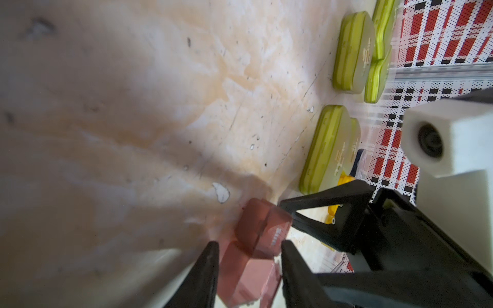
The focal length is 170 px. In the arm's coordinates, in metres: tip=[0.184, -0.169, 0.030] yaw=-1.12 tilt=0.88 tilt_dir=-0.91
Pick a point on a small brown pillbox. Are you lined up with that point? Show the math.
Small brown pillbox: pixel (258, 231)
Where the gripper would land if lowered vertically: (224, 231)
Error right in the picture ~ 0.012 m
Error up in the picture ~ 0.002 m
Picture right, in the arm's axes = (cos(yaw), sin(yaw)) = (cos(-1.12), sin(-1.12)) = (0.436, -0.900)
Picture up, in the arm's axes = (-sin(yaw), cos(yaw)) = (0.900, 0.436)
Move = error right * picture right + error up * picture up = 0.012 * (0.436, -0.900) + 0.002 * (0.900, 0.436) = (0.007, -0.010) m
Goal = tip + move = (0.184, -0.169) + (0.007, -0.010) = (0.191, -0.179) m
Distance to move = sqrt(0.007**2 + (-0.010)**2) = 0.012 m
Lined up (within 0.02 m)? 0.012 < 0.02, so yes
